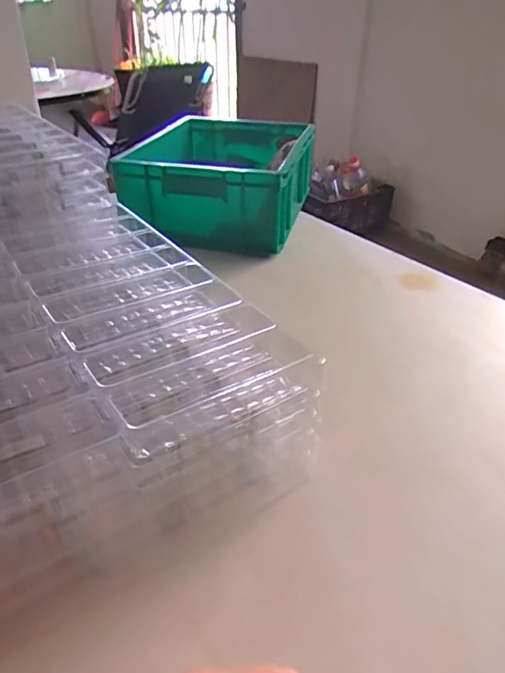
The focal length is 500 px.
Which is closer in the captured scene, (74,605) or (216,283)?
(74,605)

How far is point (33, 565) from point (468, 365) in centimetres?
52.2

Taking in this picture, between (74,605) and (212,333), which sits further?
(212,333)

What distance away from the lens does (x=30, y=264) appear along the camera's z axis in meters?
0.580

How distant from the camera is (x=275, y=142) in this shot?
3.977 ft

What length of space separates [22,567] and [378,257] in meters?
0.730

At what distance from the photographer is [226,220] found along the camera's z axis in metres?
0.922

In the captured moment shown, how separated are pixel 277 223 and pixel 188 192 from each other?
6.61 inches

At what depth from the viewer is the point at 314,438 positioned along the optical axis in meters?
0.453

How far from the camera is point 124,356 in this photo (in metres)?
0.452

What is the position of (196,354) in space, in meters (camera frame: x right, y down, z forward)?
(-0.052, 0.017, 0.462)

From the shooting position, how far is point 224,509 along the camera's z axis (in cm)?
42.8

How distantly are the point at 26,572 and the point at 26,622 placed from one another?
41 mm

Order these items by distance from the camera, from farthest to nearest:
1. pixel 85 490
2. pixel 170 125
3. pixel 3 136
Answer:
1. pixel 170 125
2. pixel 3 136
3. pixel 85 490

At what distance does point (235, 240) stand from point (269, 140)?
404 millimetres

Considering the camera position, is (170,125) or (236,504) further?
(170,125)

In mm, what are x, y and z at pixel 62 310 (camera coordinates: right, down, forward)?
(-199, -27, 519)

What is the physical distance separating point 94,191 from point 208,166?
20.4 centimetres

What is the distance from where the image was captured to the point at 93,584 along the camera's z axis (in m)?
0.363

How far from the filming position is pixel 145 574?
0.377 metres

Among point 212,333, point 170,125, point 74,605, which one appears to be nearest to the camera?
point 74,605

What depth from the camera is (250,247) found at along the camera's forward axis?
3.069 ft

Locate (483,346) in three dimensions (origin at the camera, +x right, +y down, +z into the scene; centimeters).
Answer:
(31.0, 1.4, 66.8)
